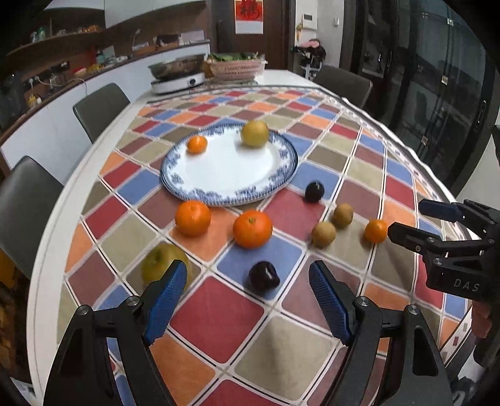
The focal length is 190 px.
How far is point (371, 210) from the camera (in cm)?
23.2
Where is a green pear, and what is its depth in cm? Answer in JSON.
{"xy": [162, 265], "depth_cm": 14.5}
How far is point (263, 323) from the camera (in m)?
0.152
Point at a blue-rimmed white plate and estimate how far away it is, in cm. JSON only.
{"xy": [224, 175], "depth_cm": 27.4}
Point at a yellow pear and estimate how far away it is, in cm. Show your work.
Location: (255, 134)
Edge pixels: (240, 134), (269, 134)
Apparent span = 269 − 240 = 29 px
Real span ≈ 4.7 cm
Distance from the camera = focal length × real span ÷ apparent span = 190 × 4.7 ÷ 29 = 30.8 cm
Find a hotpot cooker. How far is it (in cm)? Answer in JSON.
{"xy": [178, 75], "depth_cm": 60.0}
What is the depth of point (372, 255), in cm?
18.9
